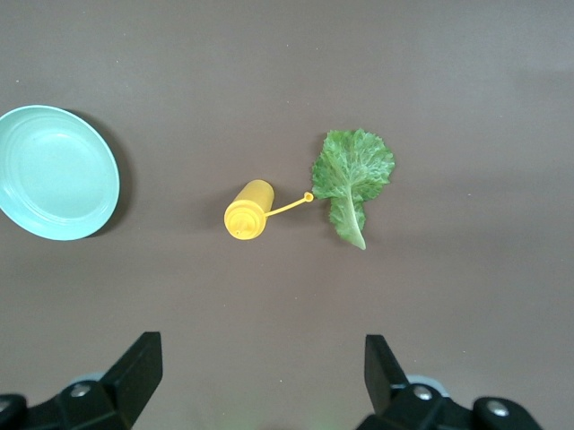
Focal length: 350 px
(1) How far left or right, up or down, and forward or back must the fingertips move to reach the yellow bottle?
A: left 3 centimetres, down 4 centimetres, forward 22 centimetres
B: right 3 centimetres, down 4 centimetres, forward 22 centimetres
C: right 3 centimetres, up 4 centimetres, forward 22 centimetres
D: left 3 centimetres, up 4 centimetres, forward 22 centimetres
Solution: D: left 3 centimetres, up 4 centimetres, forward 22 centimetres
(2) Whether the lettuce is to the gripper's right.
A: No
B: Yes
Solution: B: Yes
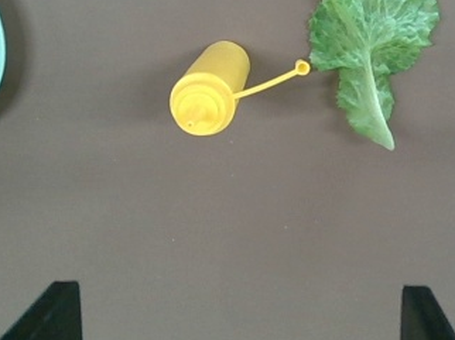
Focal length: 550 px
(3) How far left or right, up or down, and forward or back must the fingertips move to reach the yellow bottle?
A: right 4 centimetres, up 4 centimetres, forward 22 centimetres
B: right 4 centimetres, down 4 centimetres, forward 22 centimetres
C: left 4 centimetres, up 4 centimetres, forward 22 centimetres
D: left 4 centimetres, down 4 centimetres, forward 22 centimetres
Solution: C: left 4 centimetres, up 4 centimetres, forward 22 centimetres
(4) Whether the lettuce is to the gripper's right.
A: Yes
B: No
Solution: A: Yes
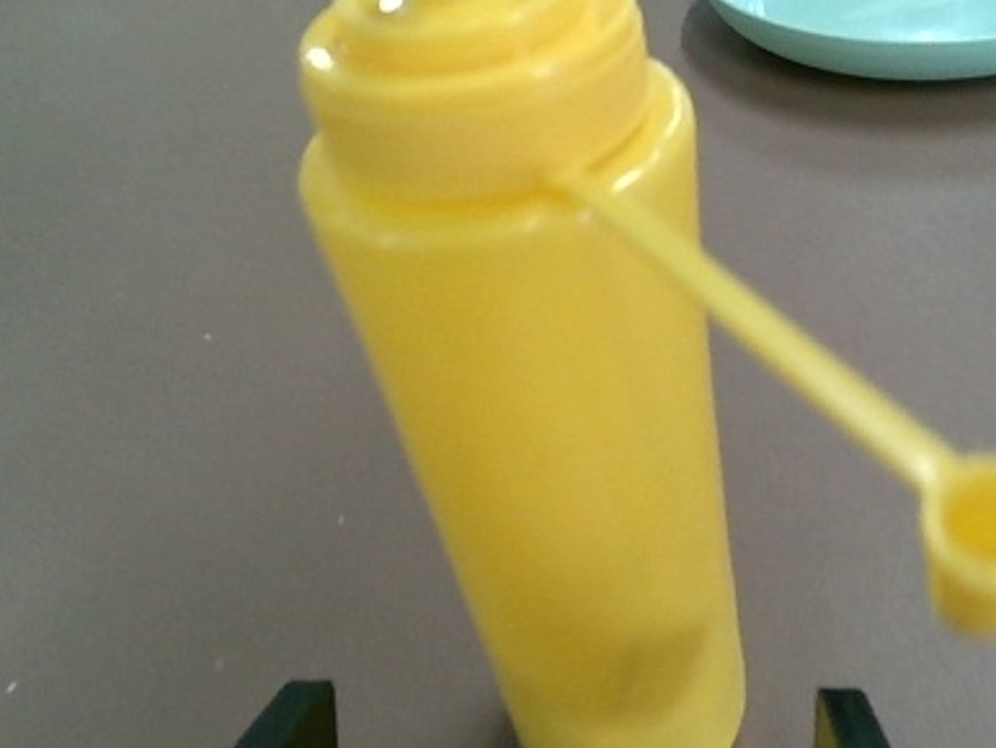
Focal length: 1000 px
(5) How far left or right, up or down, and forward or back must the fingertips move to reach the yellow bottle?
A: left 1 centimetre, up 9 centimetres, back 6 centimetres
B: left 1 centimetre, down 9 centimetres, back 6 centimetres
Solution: A: left 1 centimetre, up 9 centimetres, back 6 centimetres
